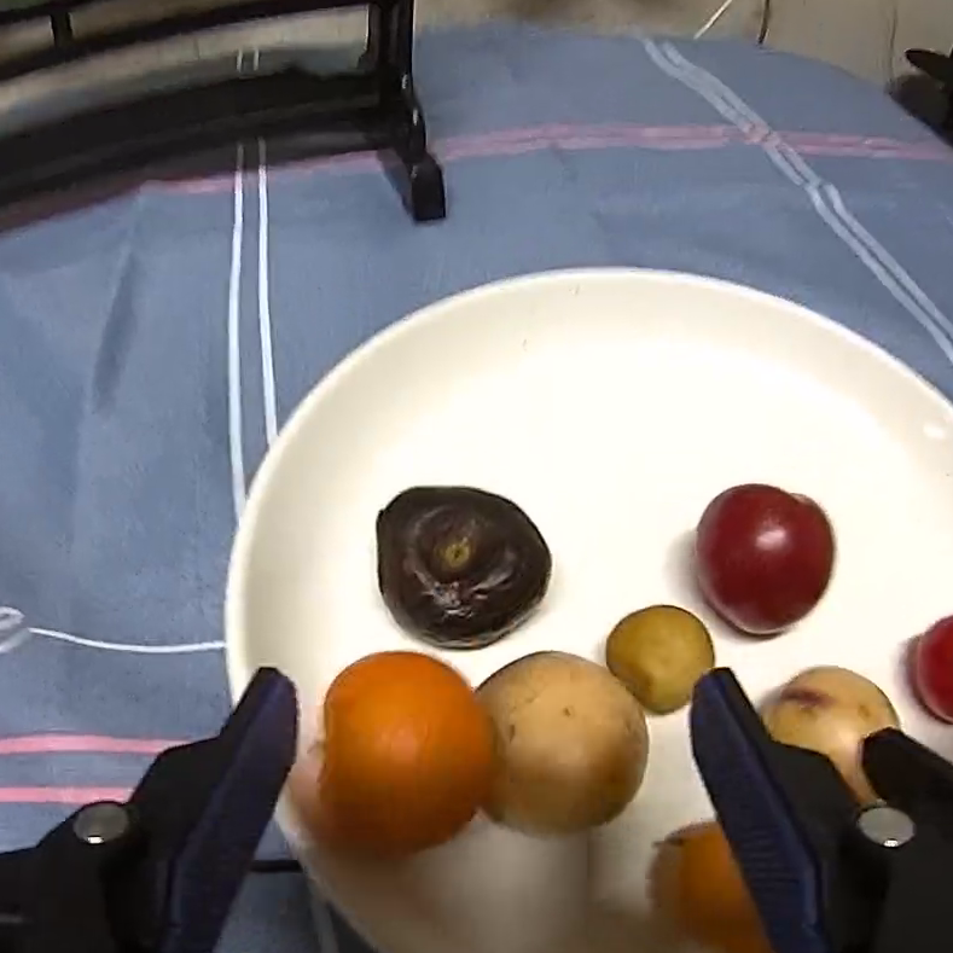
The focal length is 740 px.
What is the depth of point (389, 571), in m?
0.192
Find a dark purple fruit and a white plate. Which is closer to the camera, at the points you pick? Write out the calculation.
Dark purple fruit: at (462, 567), depth ≈ 19.1 cm
White plate: at (611, 372), depth ≈ 26.1 cm
Compare the depths: 19.1 < 26.1
Closer to the camera: dark purple fruit
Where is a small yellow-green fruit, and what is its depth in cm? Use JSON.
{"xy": [658, 657], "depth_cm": 17.9}
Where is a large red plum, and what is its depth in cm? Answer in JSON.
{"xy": [765, 557], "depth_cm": 18.5}
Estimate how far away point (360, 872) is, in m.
0.142
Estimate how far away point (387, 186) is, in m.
0.371
